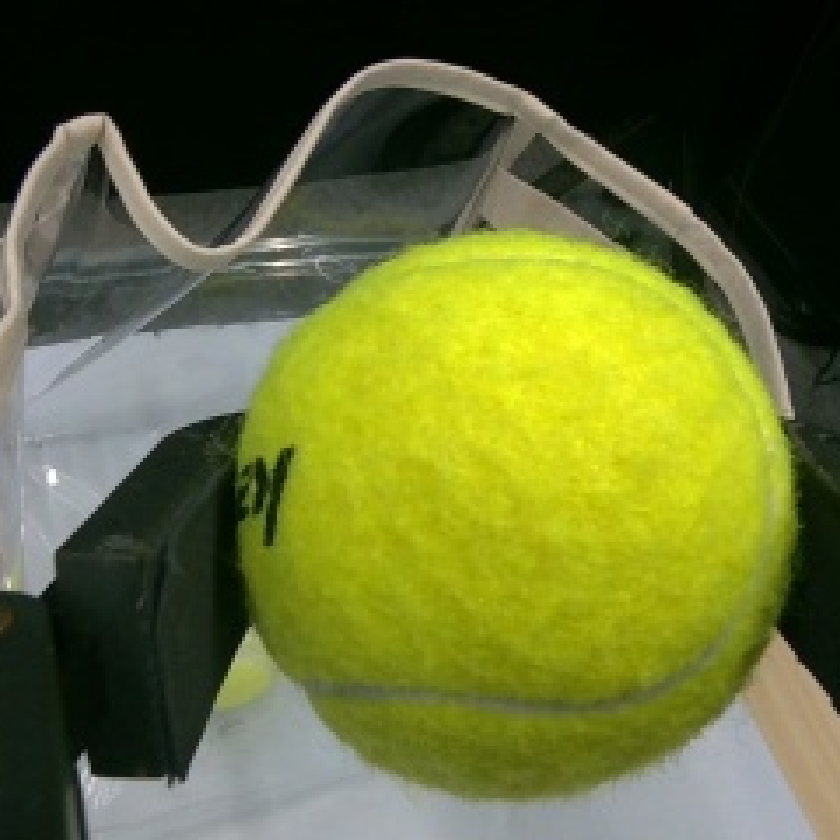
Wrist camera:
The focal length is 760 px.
true width of the fuzzy yellow-green tennis ball: 6.0 centimeters.
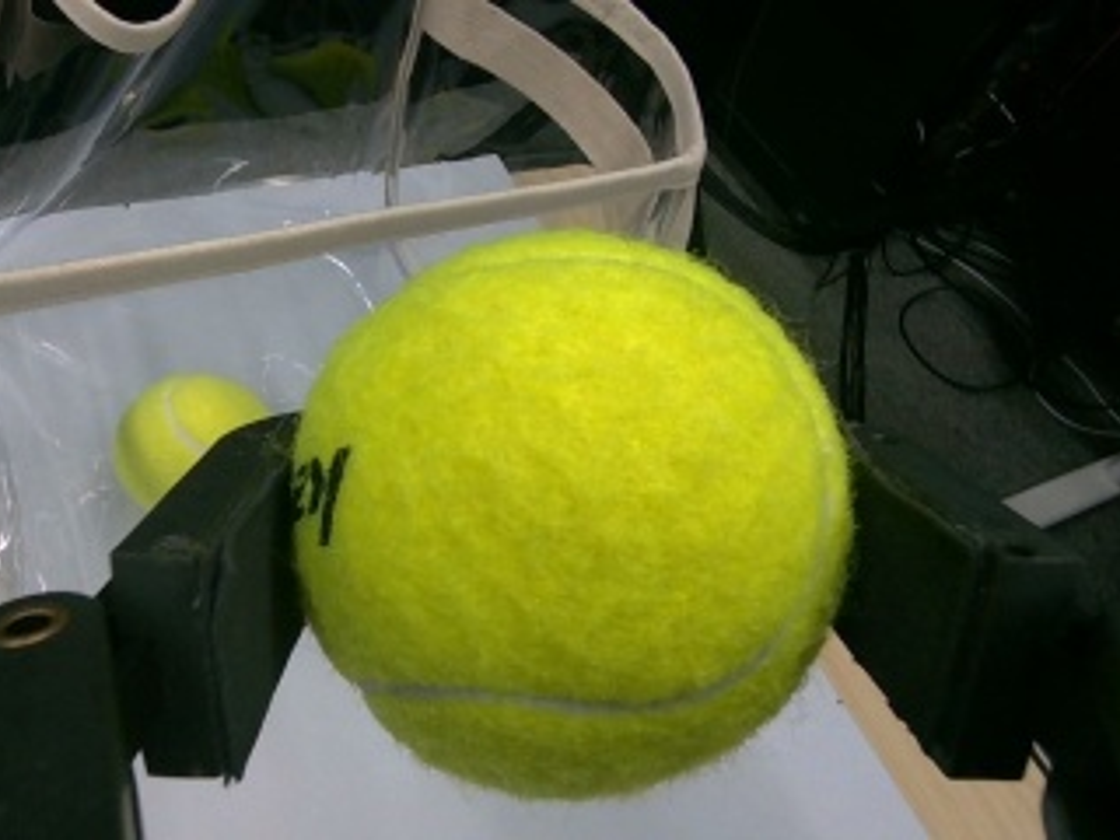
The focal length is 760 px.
true width of the ball: 6.0 centimeters.
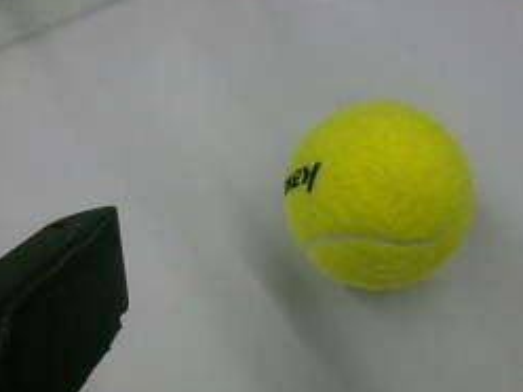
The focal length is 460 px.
true width of the yellow tennis ball: 5.9 centimeters.
